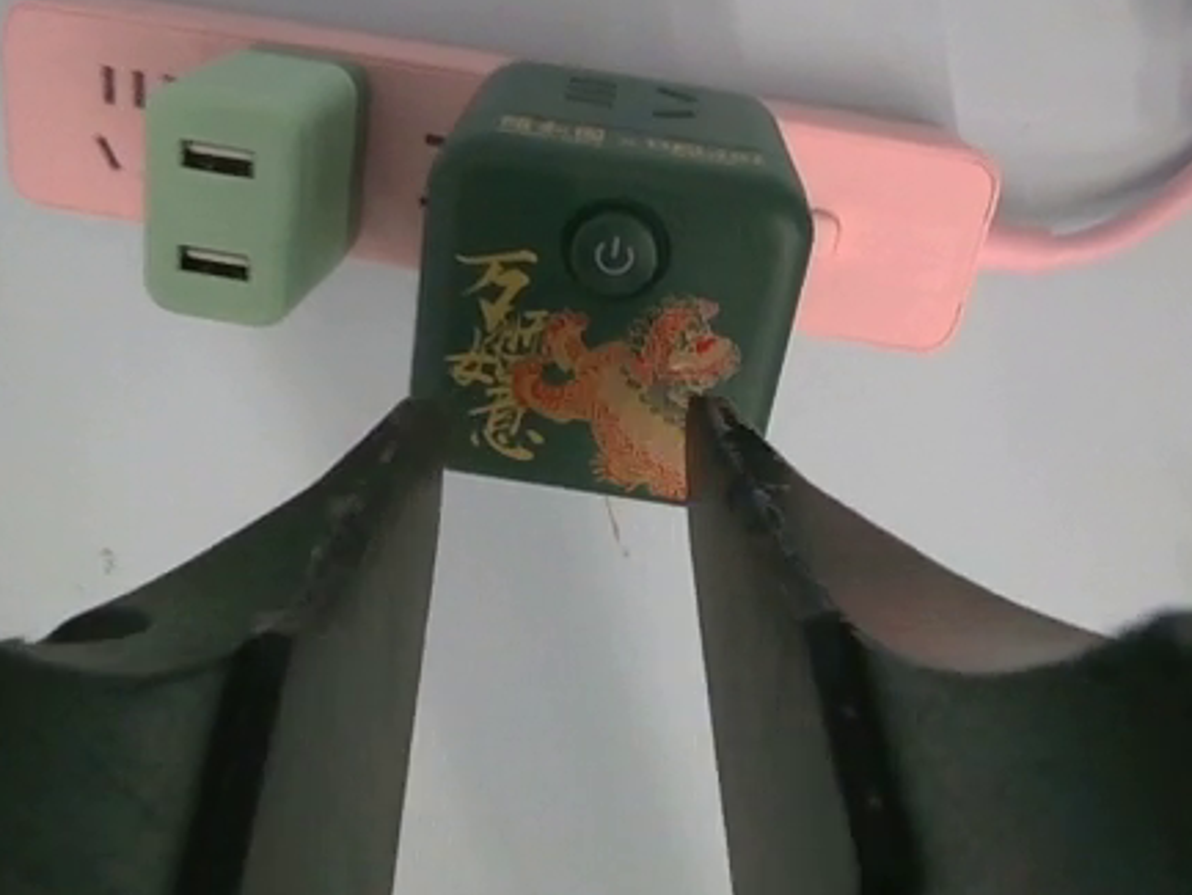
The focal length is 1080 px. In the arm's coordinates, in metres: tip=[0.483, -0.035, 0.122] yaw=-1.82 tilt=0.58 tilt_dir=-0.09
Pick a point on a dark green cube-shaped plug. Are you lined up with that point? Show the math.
Dark green cube-shaped plug: pixel (615, 229)
Where the gripper would land: (571, 382)
Offset right in the image ≈ 0.007 m
Offset up in the image ≈ 0.024 m
Image right, in the arm's axes = (cos(yaw), sin(yaw)) = (cos(-1.82), sin(-1.82)) = (-0.247, -0.969)
Image up, in the arm's axes = (-sin(yaw), cos(yaw)) = (0.969, -0.247)
Move = offset right × image right + offset up × image up = 0.007 × (-0.247, -0.969) + 0.024 × (0.969, -0.247) = (0.022, -0.013) m
Goal = tip + move = (0.483, -0.035) + (0.022, -0.013) = (0.505, -0.048) m
Distance to move = √(0.022² + (-0.013)²) = 0.026 m
Lined up (within 0.02 m)? 0.026 ≥ 0.02, so no
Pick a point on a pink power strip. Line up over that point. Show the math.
Pink power strip: pixel (904, 196)
Where the gripper would land: (571, 382)
Offset right in the image ≈ 0.061 m
Offset up in the image ≈ 0.015 m
Image right, in the arm's axes = (cos(yaw), sin(yaw)) = (cos(-1.82), sin(-1.82)) = (-0.247, -0.969)
Image up, in the arm's axes = (-sin(yaw), cos(yaw)) = (0.969, -0.247)
Move = offset right × image right + offset up × image up = 0.061 × (-0.247, -0.969) + 0.015 × (0.969, -0.247) = (-0.001, -0.063) m
Goal = tip + move = (0.483, -0.035) + (-0.001, -0.063) = (0.482, -0.098) m
Distance to move = √((-0.001)² + (-0.063)²) = 0.063 m
Already lined up (within 0.02 m)? 0.063 ≥ 0.02, so no
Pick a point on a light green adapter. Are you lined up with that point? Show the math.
Light green adapter: pixel (254, 136)
Where the gripper would land: (571, 382)
Offset right in the image ≈ -0.056 m
Offset up in the image ≈ 0.033 m
Image right, in the arm's axes = (cos(yaw), sin(yaw)) = (cos(-1.82), sin(-1.82)) = (-0.247, -0.969)
Image up, in the arm's axes = (-sin(yaw), cos(yaw)) = (0.969, -0.247)
Move = offset right × image right + offset up × image up = -0.056 × (-0.247, -0.969) + 0.033 × (0.969, -0.247) = (0.046, 0.046) m
Goal = tip + move = (0.483, -0.035) + (0.046, 0.046) = (0.529, 0.011) m
Distance to move = √(0.046² + 0.046²) = 0.065 m
Lined up (within 0.02 m)? 0.065 ≥ 0.02, so no
